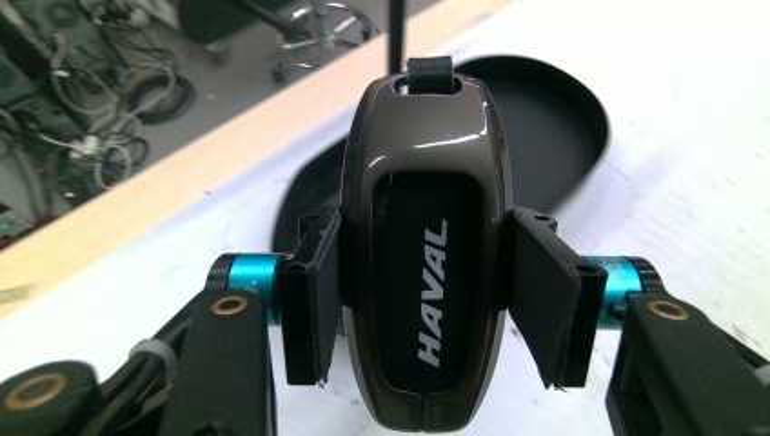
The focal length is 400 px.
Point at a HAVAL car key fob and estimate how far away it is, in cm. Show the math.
Location: (425, 197)
Opposite edges: (341, 238), (495, 249)
Span in the image = sqrt((495 - 341)^2 + (249 - 238)^2) = 154 px
Actual span ≈ 3.3 cm
Depth = focal length * actual span / span in the image = 400 * 3.3 / 154 = 8.6 cm
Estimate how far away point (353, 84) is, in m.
0.415
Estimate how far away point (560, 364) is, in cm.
6.9
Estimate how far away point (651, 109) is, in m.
0.361
